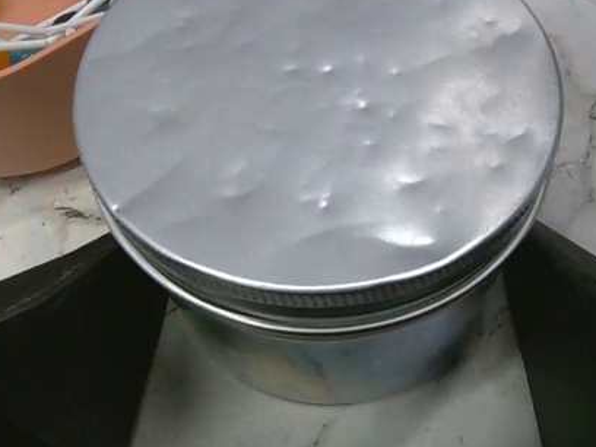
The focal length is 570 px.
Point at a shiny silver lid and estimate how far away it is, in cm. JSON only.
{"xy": [320, 101], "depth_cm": 9.2}
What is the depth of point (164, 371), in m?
0.135
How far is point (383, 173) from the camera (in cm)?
8.5
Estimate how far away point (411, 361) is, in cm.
11.1
